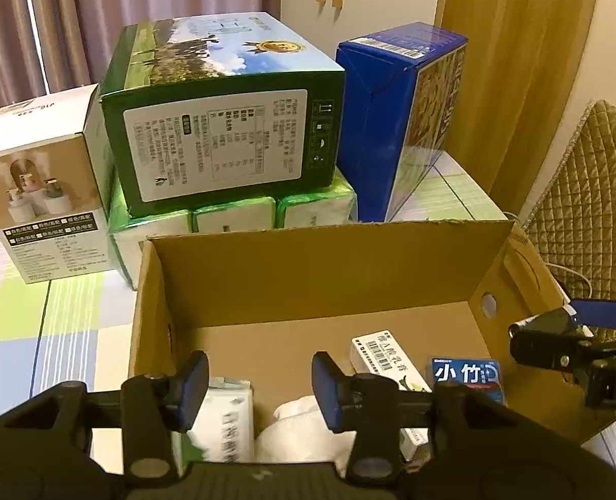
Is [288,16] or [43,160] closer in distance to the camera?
[43,160]

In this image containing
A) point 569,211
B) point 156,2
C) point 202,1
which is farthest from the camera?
point 202,1

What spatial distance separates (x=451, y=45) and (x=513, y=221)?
0.864 ft

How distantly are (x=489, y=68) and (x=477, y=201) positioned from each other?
0.289 metres

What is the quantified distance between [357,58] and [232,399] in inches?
13.50

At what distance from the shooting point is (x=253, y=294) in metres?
0.338

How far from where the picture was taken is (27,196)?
0.297 m

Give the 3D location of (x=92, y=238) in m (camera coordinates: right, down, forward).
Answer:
(-0.231, -0.015, 0.363)

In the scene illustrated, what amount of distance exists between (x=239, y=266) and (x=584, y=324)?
276mm

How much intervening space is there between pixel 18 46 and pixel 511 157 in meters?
1.508

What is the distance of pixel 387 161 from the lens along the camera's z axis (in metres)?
0.422

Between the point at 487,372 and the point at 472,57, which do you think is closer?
the point at 487,372

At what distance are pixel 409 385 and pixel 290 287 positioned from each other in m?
0.137

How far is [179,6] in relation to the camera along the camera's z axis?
3.316ft

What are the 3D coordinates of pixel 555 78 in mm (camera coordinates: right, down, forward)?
(606, -413, 702)

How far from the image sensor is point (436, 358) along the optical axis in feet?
1.098

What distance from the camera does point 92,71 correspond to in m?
1.052

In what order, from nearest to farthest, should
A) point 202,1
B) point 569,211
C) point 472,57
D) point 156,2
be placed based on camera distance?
1. point 472,57
2. point 569,211
3. point 156,2
4. point 202,1

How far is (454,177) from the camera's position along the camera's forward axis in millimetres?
617

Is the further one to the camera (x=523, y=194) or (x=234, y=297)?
(x=523, y=194)

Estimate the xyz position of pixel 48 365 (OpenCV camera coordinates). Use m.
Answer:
(-0.263, 0.118, 0.310)

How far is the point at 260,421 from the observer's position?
0.309 metres

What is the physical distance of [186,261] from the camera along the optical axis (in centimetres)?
29.1
